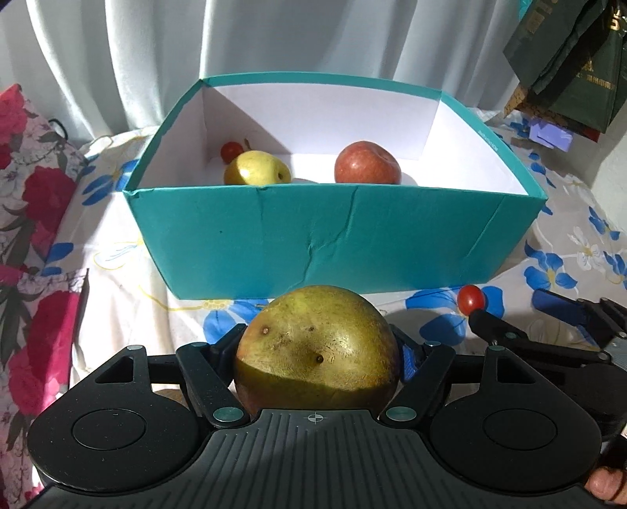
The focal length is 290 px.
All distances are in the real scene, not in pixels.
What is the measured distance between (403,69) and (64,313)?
24.30 inches

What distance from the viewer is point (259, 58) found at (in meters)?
0.37

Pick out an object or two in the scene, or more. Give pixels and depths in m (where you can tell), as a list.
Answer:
- red apple (367, 163): 0.260 m
- yellow apple (257, 169): 0.237 m
- teal box (337, 235): 0.173 m
- cherry tomato (231, 151)
- red floral cushion (35, 219)
- large green-brown fruit (318, 349): 0.098 m

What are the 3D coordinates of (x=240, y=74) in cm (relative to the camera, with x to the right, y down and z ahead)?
(-7.8, -19.7, 26.2)

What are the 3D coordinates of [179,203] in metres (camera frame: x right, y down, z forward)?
(-0.070, -0.029, 0.141)

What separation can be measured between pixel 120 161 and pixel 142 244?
19.1cm

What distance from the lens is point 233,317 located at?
21.2 centimetres

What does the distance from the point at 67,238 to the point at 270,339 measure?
30.7cm

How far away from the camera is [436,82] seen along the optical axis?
47.1 centimetres

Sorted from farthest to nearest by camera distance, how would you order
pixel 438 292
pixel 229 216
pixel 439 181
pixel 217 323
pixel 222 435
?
pixel 439 181 > pixel 438 292 > pixel 217 323 > pixel 229 216 > pixel 222 435

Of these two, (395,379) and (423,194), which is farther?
(423,194)

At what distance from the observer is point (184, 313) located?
0.21 meters

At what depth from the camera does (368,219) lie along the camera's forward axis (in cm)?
16.5

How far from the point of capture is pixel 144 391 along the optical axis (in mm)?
63

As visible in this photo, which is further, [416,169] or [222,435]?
[416,169]

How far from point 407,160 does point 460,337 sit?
0.25m

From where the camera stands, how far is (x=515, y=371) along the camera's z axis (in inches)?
2.91

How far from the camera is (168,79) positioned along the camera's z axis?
0.34m
